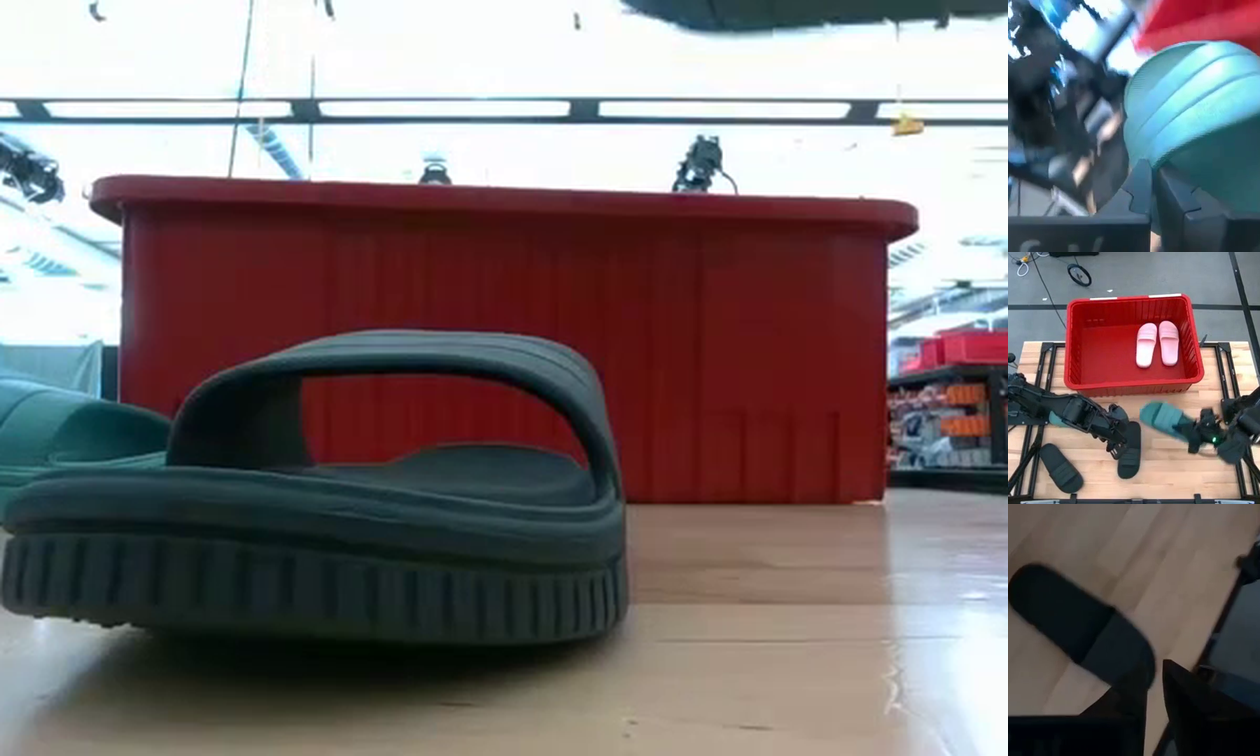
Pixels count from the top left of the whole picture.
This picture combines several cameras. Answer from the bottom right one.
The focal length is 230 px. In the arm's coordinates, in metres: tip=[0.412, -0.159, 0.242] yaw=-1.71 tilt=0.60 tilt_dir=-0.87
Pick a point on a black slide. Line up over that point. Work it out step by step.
Black slide: pixel (1077, 631)
Going straight down, the gripper lands at: (1077, 659)
Offset right in the picture: about 0.001 m
Offset up in the picture: about 0.037 m
Picture right, in the arm's axes = (cos(yaw), sin(yaw)) = (cos(-1.71), sin(-1.71)) = (-0.139, -0.990)
Picture up, in the arm's axes = (-sin(yaw), cos(yaw)) = (0.990, -0.139)
Move = offset right * picture right + offset up * picture up = 0.001 * (-0.139, -0.990) + 0.037 * (0.990, -0.139) = (0.036, -0.006) m
Goal = tip + move = (0.412, -0.159) + (0.036, -0.006) = (0.448, -0.165) m
Distance to move = sqrt(0.036^2 + (-0.006)^2) = 0.036 m
Lined up before moving (within 0.02 m)? 0.036 >= 0.02, so no
